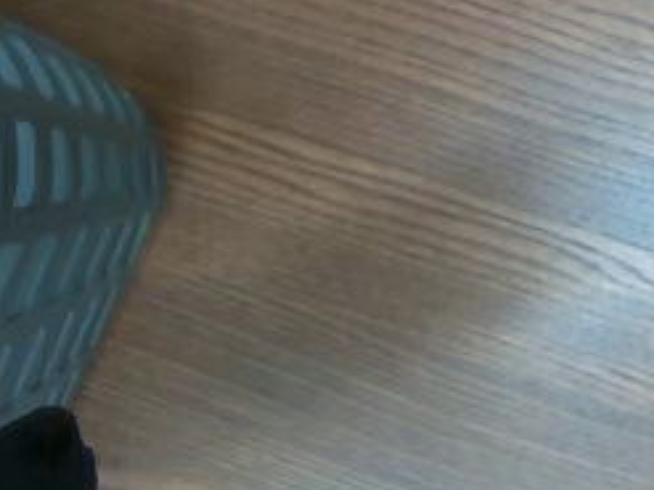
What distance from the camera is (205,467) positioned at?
0.413 m

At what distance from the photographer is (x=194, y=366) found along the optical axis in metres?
0.410

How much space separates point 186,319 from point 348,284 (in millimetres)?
73

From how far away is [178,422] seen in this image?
1.357 feet

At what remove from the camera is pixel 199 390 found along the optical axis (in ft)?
1.347

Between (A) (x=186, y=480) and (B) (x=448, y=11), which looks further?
(A) (x=186, y=480)

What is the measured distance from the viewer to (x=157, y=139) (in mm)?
396

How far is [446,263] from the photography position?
0.384m

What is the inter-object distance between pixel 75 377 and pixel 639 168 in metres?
0.255

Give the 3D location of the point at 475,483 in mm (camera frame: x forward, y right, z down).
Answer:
(390, 67, 106)

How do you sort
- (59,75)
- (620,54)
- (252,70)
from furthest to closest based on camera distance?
(252,70) > (620,54) > (59,75)

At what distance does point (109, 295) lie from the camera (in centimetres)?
38.2

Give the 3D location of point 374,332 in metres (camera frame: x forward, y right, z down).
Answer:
(0.393, 0.023, 0.038)

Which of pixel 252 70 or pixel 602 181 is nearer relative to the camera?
pixel 602 181

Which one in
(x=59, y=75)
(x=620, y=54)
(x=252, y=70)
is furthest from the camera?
(x=252, y=70)

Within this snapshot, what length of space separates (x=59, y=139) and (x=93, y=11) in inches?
6.11

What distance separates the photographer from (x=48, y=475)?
9.8 cm

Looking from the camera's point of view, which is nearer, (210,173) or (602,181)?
(602,181)

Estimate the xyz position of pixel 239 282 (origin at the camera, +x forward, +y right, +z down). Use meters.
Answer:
(0.403, -0.037, 0.016)

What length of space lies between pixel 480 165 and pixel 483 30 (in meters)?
0.061

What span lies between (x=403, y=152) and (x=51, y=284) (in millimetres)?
155

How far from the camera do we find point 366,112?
15.19 inches

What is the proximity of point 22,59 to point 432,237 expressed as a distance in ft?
0.617
